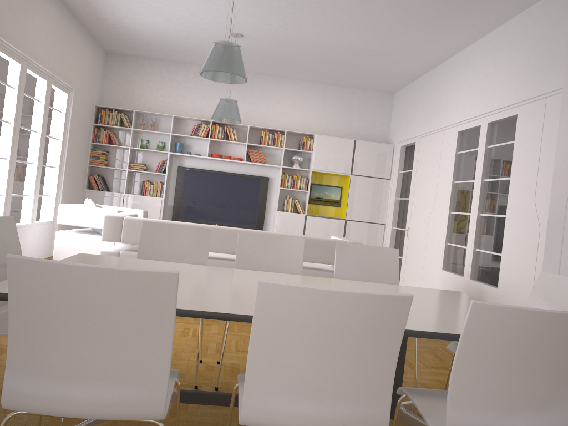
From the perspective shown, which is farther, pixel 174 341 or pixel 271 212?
pixel 271 212

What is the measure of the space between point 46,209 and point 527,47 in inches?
252

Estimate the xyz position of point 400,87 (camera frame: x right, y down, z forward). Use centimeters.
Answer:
(210, -209, 890)

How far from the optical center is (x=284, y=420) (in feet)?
4.91

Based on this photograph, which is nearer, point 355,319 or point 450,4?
point 355,319

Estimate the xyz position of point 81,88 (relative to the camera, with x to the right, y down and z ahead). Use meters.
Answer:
(-3.17, -1.79, 7.70)

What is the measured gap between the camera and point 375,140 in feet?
30.8

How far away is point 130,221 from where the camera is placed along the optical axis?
483cm

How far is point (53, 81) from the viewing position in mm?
6524

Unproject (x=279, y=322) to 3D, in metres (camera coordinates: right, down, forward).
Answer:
(-0.01, 0.36, 1.47)

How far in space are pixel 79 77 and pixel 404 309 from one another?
24.1ft

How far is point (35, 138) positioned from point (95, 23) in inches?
84.6

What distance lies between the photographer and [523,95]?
507cm

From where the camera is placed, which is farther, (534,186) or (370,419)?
(534,186)

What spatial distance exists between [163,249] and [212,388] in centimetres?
98

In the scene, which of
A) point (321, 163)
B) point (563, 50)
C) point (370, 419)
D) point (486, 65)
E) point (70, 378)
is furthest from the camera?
point (321, 163)

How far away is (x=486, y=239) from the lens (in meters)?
5.56

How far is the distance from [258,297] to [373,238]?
776cm

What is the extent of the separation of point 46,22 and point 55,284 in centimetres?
581

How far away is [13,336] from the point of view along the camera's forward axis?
4.69 ft

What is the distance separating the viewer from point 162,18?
677 centimetres

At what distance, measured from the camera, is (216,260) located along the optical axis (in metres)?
4.94

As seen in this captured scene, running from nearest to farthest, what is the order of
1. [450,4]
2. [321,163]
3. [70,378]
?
[70,378] → [450,4] → [321,163]
